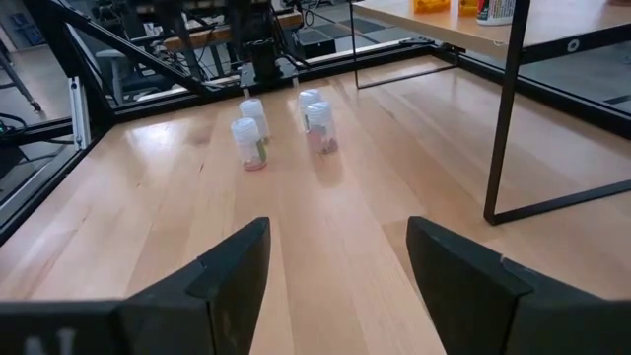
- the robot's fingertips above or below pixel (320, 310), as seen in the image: above
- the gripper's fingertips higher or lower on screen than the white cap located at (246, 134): lower
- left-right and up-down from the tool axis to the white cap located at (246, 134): 9.4 cm to the left, 3.4 cm down
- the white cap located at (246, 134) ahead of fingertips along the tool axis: 29.2 cm
